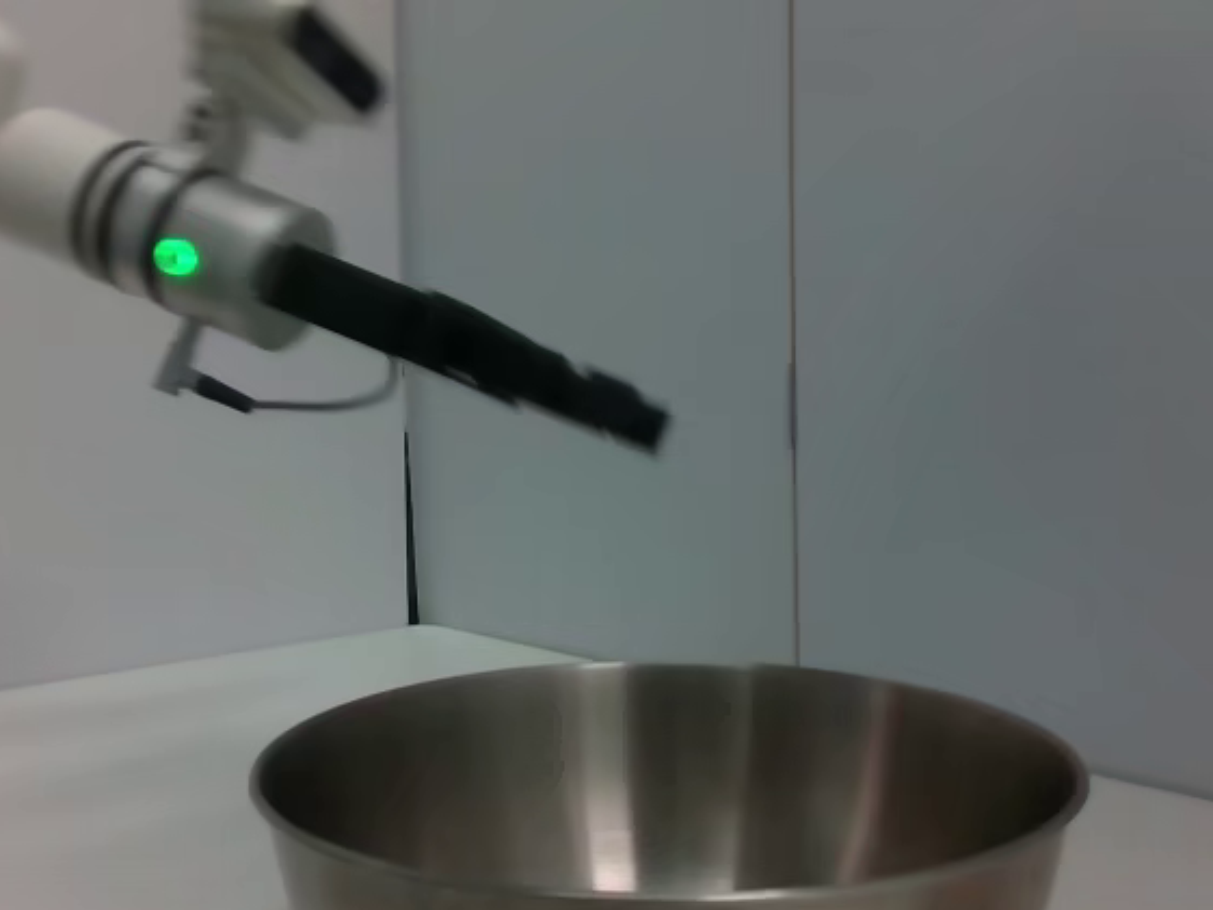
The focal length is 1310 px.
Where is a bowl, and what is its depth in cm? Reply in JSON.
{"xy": [554, 852], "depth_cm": 43.9}
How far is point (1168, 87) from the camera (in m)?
0.558
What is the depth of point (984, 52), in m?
0.622
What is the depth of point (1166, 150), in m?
0.562
